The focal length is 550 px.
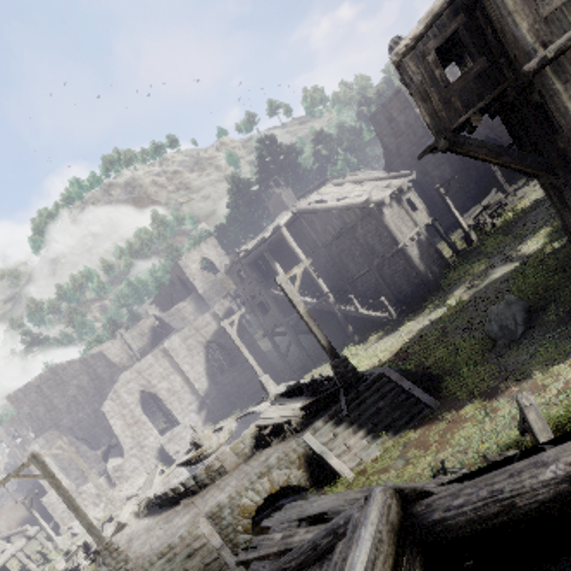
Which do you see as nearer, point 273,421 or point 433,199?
point 273,421

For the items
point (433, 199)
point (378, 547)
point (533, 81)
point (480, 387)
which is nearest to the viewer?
point (378, 547)

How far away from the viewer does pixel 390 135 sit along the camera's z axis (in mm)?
48184

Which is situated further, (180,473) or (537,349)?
(180,473)

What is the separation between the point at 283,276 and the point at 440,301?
573 inches

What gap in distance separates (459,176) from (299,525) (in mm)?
40744

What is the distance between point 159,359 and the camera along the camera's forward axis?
42434 millimetres

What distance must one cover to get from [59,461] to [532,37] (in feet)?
156

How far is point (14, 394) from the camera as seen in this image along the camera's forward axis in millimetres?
56008

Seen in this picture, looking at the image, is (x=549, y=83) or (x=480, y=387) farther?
(x=480, y=387)

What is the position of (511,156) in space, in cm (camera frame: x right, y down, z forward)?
(616, -336, 1667)

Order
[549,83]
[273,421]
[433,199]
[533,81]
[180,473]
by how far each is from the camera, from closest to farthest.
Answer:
[549,83], [533,81], [273,421], [180,473], [433,199]

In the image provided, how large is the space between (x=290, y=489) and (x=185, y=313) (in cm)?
5240

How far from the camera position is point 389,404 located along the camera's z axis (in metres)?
18.2

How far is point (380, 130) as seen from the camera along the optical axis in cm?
4871

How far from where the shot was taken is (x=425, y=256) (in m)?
35.5

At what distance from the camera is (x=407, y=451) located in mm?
15684

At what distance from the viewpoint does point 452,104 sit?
1694 cm

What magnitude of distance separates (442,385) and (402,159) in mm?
32768

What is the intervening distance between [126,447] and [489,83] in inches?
1350

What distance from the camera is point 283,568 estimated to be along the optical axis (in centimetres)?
571

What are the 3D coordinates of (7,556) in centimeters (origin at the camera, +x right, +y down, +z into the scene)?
(-1761, 1707, 3129)

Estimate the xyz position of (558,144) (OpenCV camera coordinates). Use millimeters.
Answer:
(6922, -3423, 15652)
